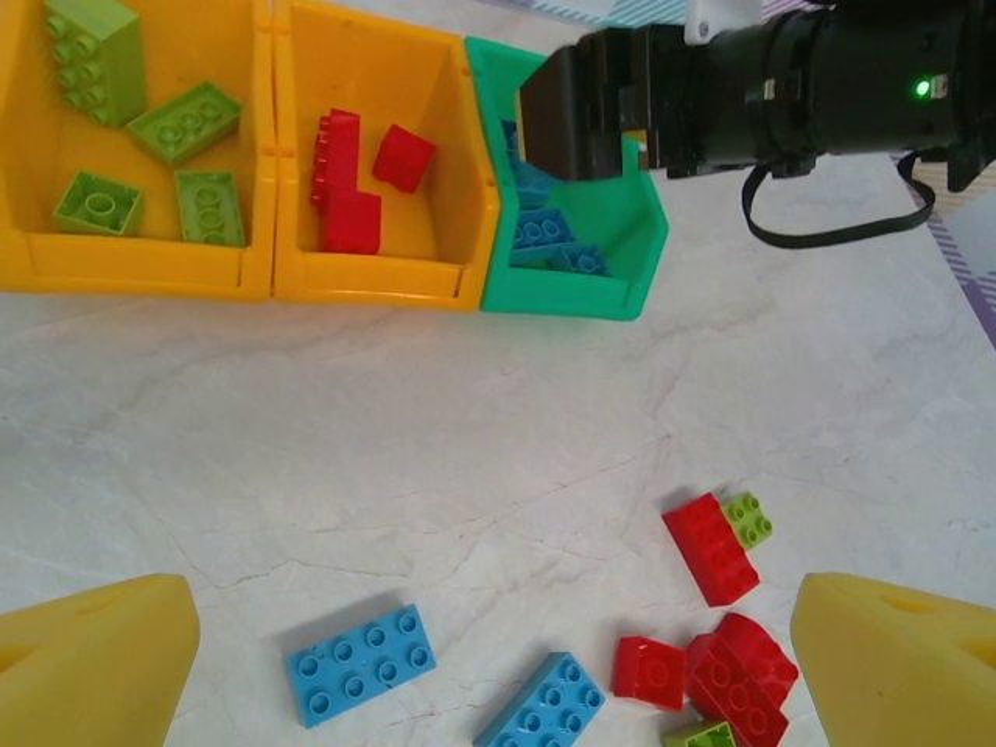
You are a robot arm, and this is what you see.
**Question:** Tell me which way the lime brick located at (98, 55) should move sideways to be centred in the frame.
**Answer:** Right

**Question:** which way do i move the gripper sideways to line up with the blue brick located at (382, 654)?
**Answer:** Left

